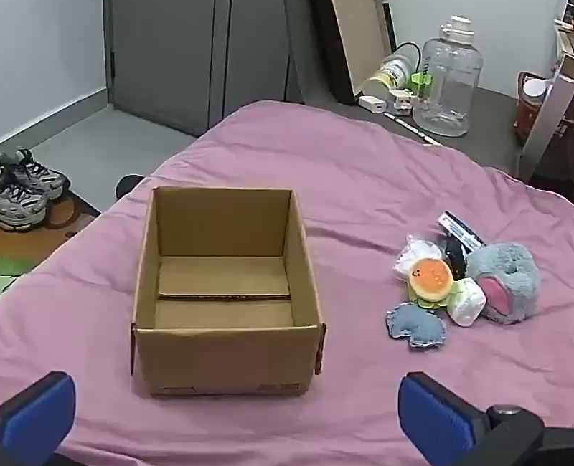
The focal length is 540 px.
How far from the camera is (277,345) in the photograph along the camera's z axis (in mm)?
426

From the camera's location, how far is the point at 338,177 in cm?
75.7

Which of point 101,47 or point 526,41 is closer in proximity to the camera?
point 526,41

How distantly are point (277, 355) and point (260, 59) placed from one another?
4.087 ft

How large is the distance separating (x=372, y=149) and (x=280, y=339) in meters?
0.48

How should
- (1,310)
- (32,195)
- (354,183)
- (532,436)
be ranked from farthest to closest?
(32,195)
(354,183)
(1,310)
(532,436)

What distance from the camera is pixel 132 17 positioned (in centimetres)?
164.4

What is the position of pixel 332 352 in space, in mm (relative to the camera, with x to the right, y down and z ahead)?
(46, 117, 518)

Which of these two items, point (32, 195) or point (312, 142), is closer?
point (312, 142)

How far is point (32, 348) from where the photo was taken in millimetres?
475

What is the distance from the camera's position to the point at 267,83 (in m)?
1.55

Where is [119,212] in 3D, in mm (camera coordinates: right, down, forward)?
(-214, -27, 662)

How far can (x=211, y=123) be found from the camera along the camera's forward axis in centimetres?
172.9

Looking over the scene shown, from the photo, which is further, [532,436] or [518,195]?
[518,195]

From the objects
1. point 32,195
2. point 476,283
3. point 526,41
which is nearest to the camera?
point 476,283

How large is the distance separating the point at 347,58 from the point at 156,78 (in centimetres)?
93.4

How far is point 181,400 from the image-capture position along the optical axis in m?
0.46

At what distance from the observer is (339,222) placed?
69.2cm

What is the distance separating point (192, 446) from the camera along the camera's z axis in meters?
0.41

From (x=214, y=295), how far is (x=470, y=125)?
73.1 centimetres

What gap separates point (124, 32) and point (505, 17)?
4.042 feet

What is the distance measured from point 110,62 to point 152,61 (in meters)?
0.20

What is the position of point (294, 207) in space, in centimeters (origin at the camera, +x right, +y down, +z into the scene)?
(0.8, -2.7, 56.0)
